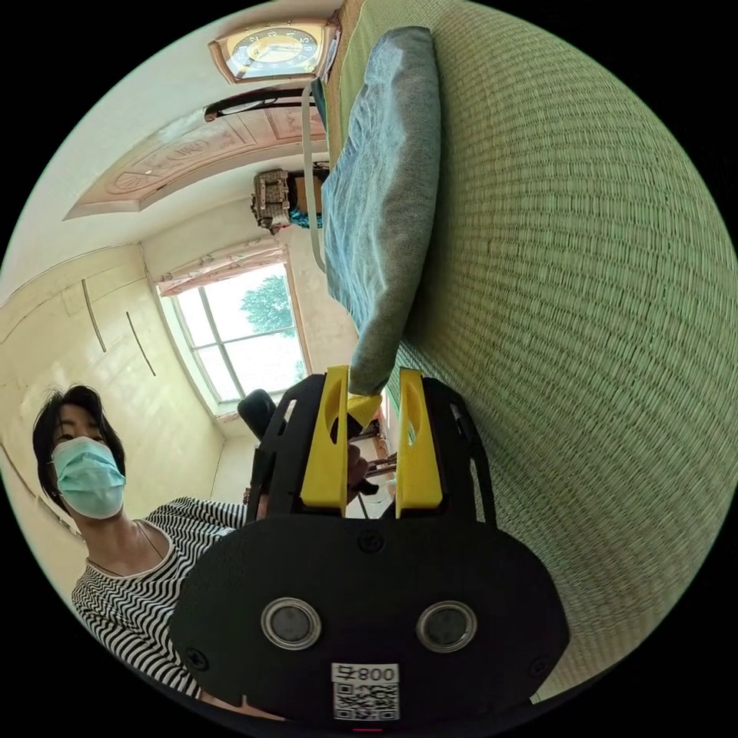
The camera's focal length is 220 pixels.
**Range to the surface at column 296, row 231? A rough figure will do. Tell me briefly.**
The surface at column 296, row 231 sits about 9 feet away.

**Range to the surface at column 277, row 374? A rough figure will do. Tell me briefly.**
The surface at column 277, row 374 sits about 14 feet away.

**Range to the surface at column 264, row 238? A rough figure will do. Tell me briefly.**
The surface at column 264, row 238 sits about 8 feet away.

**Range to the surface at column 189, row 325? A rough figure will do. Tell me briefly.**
The surface at column 189, row 325 sits about 10 feet away.

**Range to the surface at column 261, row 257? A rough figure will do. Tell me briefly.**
The surface at column 261, row 257 sits about 9 feet away.

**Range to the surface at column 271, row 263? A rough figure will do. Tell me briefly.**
The surface at column 271, row 263 sits about 9 feet away.

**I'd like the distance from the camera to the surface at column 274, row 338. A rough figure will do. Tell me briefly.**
Approximately 12 feet.

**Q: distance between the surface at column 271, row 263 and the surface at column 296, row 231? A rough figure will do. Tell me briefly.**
approx 2 feet

